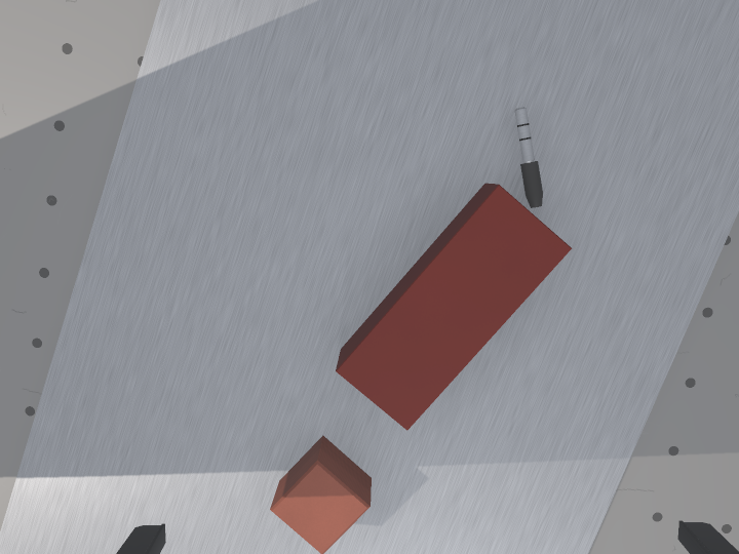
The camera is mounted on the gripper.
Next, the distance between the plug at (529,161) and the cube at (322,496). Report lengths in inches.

8.4

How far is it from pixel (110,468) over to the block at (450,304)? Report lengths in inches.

9.1

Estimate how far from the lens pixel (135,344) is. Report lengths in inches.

16.1

